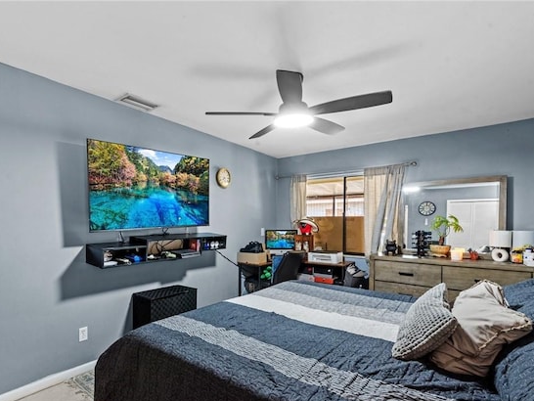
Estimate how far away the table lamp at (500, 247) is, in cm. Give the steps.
Opposite edges: (500, 230), (500, 262)
True size: about 33.8 cm
Size in pixels = 262 - 230 = 32 px
Focal length: about 290 px
Distance = focal length * true size / size in pixels = 290 * 33.8 / 32 = 306.3 cm
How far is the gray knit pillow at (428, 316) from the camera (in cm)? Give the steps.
Opposite edges: (393, 357), (448, 302)
True size: about 34.1 cm
Size in pixels = sqrt((448 - 393)^2 + (357 - 302)^2) = 78 px
Distance = focal length * true size / size in pixels = 290 * 34.1 / 78 = 126.8 cm
